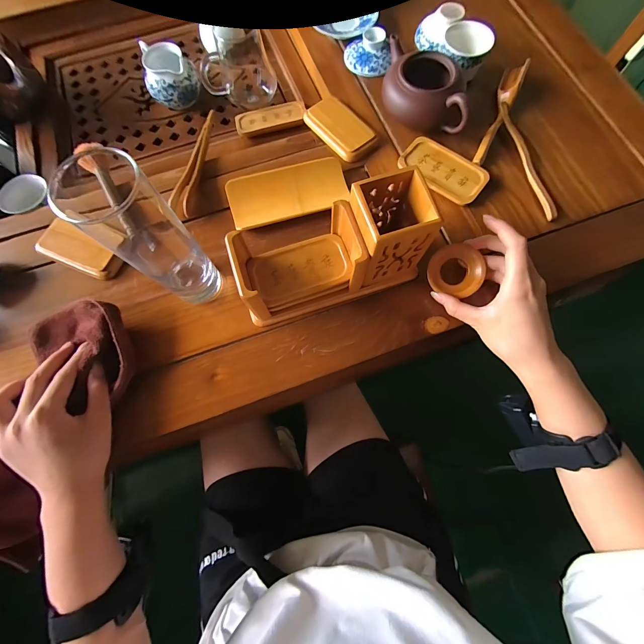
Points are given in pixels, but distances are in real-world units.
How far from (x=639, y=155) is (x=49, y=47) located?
0.96 m

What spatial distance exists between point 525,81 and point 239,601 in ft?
2.59

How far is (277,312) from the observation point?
1.066 feet

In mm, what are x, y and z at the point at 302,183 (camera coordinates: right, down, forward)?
(-25, -177, 377)

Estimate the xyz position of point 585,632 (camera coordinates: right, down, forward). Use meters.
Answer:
(0.204, 0.239, 0.227)

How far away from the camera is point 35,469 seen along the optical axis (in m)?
0.26

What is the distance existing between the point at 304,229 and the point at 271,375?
185mm

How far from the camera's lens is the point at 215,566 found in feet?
1.41

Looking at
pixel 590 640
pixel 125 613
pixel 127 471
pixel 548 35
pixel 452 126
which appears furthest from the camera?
pixel 127 471

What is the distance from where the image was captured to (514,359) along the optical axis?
0.922 ft

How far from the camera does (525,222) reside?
367 millimetres

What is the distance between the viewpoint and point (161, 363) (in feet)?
1.05

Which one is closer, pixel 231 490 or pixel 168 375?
pixel 168 375

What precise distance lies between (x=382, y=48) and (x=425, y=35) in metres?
0.07

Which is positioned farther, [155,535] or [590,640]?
[155,535]

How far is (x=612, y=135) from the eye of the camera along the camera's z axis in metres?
0.41

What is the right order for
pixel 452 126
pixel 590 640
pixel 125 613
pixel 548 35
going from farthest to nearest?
pixel 548 35 > pixel 452 126 > pixel 125 613 > pixel 590 640

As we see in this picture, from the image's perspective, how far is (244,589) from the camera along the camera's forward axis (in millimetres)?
381

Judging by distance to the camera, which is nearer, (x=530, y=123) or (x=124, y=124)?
(x=530, y=123)

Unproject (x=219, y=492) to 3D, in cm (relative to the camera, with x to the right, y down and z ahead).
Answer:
(-17.2, 28.7, 49.4)

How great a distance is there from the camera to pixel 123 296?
340 millimetres

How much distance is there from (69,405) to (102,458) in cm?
5.9

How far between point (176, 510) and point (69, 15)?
1.45 m
